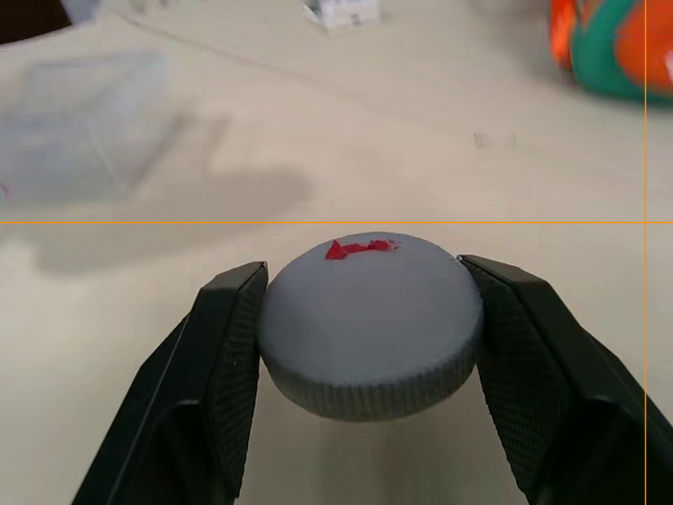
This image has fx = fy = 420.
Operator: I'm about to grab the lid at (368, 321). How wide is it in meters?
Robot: 0.043 metres
